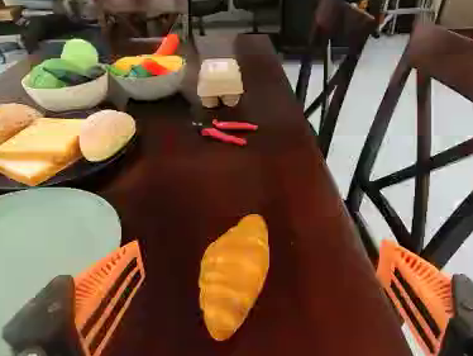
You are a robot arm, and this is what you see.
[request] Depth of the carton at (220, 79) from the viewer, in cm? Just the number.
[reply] 59.8
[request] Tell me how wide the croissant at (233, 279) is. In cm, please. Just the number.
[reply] 6.3
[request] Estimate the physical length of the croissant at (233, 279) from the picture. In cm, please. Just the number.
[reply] 10.6
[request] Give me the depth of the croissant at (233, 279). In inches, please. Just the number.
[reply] 10.8
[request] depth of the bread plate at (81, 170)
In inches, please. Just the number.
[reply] 17.6
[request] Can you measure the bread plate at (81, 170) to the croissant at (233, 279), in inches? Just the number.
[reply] 12.5
